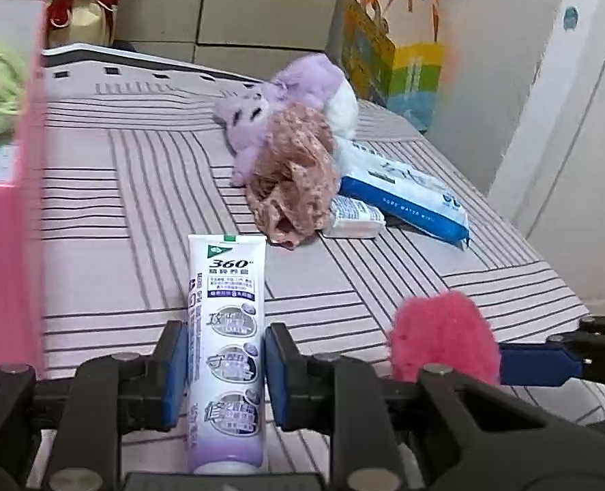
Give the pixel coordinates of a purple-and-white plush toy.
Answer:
[299,93]

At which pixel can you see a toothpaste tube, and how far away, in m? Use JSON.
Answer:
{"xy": [226, 341], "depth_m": 0.154}

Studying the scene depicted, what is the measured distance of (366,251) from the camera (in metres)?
0.345

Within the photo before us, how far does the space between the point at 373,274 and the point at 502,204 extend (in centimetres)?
59.4

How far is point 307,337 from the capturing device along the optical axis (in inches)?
10.47

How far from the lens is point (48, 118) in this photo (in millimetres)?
360

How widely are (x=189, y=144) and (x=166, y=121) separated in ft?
0.155

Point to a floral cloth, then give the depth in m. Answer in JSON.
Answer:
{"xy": [294, 170], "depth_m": 0.299}

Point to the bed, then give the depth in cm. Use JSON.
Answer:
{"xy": [106, 218], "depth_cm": 29.6}

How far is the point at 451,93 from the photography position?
0.860 metres

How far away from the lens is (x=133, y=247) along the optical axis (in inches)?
11.21

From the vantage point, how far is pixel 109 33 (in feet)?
2.659

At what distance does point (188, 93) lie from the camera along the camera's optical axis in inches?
18.40

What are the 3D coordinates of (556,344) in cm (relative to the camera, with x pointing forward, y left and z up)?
(20.0, -11.2, -4.3)

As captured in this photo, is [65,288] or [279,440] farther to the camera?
[65,288]

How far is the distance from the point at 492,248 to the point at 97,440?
1.237 ft

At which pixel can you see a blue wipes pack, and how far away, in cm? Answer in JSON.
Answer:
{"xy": [406, 191], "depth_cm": 35.8}

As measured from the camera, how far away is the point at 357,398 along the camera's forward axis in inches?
3.57

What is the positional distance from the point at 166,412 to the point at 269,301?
181 mm

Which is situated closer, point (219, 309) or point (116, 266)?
point (219, 309)

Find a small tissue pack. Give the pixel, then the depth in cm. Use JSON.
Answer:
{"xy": [355, 211], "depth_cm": 34.0}

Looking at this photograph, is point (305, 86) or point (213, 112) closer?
point (305, 86)

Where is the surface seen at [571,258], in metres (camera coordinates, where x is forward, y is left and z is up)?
(0.996, -0.587, -0.034)
